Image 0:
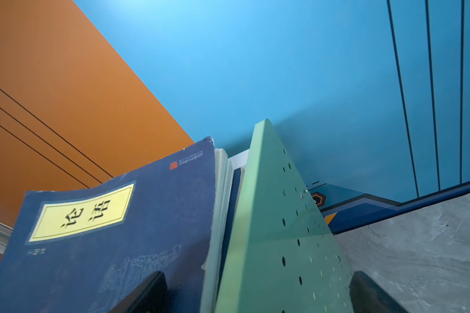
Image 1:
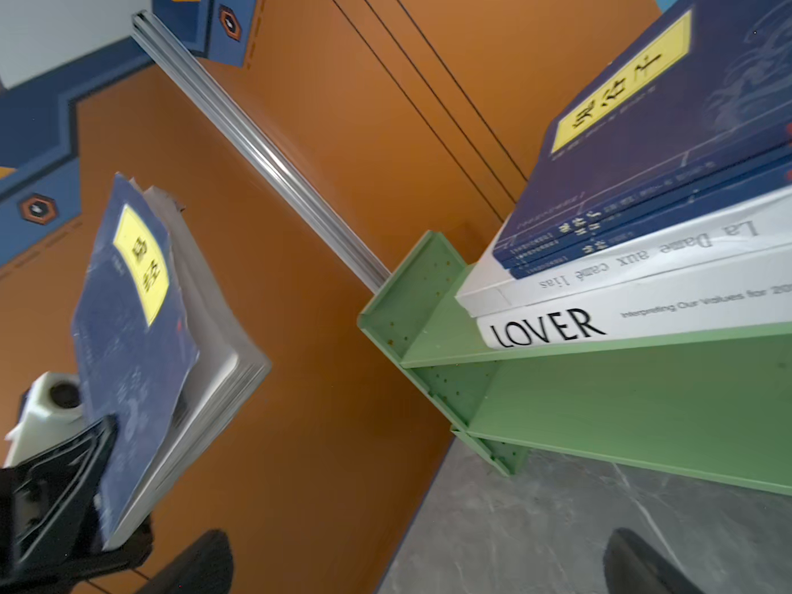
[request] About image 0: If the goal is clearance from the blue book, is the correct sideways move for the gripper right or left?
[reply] Right
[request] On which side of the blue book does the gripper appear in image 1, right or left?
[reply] Left
